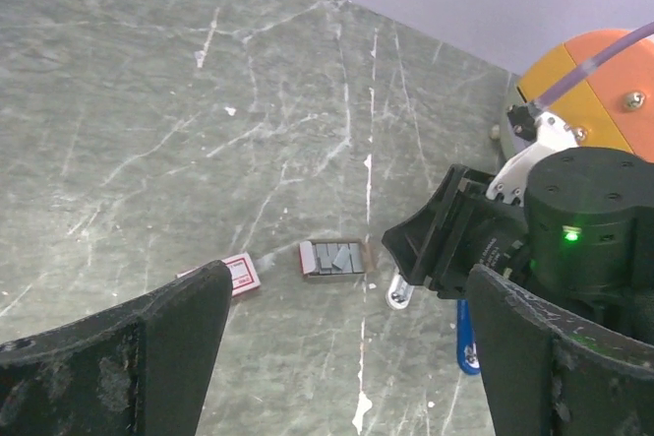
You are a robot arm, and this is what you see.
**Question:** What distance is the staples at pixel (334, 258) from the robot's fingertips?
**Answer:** 32.2 cm.

